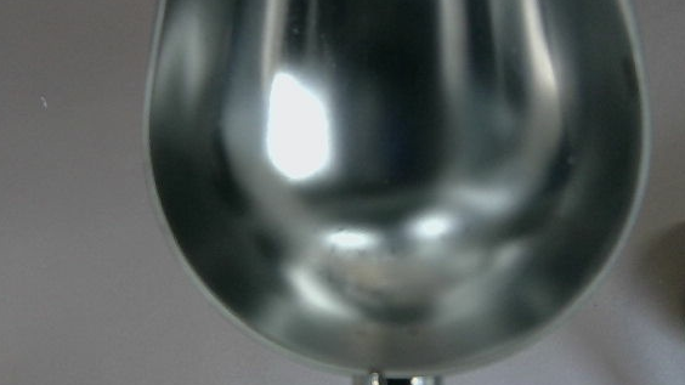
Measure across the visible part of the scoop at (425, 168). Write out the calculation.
True size ≈ 14.2 cm
Opposite edges: (152, 168), (644, 168)
Size in pixels = 644 - 152 = 492 px
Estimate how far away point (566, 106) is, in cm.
15.2
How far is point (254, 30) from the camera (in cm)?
15.5
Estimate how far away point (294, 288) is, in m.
0.13
